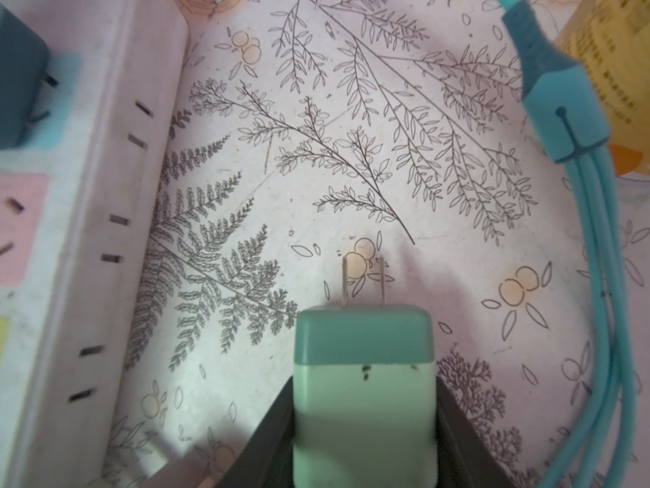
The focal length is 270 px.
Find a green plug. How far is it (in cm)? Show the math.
Location: (362, 342)
Opposite edges: (293, 374), (435, 374)
Span in the image = 435 - 293 = 142 px
Actual span ~ 4.0 cm
Depth = focal length * actual span / span in the image = 270 * 4.0 / 142 = 7.6 cm
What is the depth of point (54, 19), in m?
0.100
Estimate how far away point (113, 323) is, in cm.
9.6
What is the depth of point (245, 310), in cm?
10.8
